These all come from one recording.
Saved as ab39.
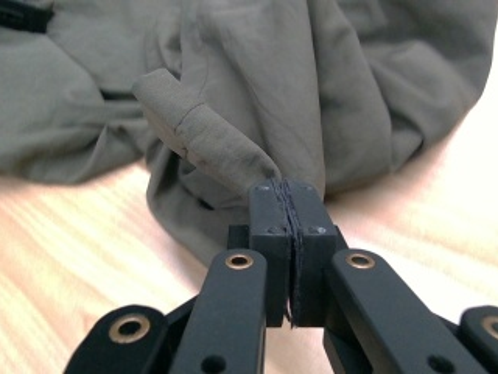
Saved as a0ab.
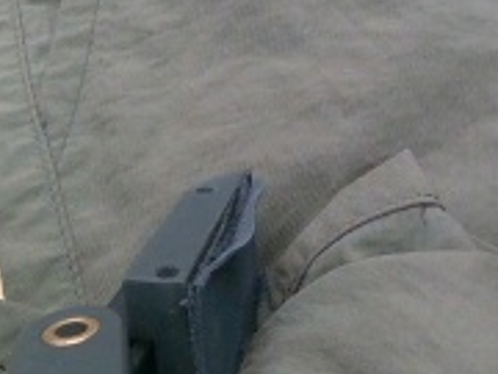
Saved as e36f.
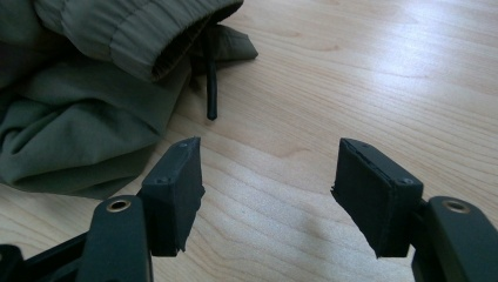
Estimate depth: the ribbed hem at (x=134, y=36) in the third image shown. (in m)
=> 0.090m.
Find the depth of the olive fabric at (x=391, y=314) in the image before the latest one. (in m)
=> 0.075m.
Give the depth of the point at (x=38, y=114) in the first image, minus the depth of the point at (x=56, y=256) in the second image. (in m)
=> 0.117m.
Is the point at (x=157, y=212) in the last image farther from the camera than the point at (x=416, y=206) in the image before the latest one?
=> Nope.
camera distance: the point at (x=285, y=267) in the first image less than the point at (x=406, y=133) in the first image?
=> Yep.
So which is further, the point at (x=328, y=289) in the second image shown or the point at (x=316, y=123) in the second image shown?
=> The point at (x=316, y=123) in the second image shown.
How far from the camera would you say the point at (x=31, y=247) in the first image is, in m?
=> 0.180m.
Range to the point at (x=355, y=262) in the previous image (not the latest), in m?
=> 0.085m.
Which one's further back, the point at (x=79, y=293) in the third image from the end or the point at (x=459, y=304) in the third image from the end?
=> The point at (x=79, y=293) in the third image from the end.
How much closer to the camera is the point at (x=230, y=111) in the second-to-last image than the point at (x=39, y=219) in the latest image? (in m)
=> 0.026m.
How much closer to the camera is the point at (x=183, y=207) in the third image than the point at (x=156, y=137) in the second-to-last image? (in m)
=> 0.036m.
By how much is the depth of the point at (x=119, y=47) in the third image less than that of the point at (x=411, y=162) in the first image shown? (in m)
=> 0.083m.
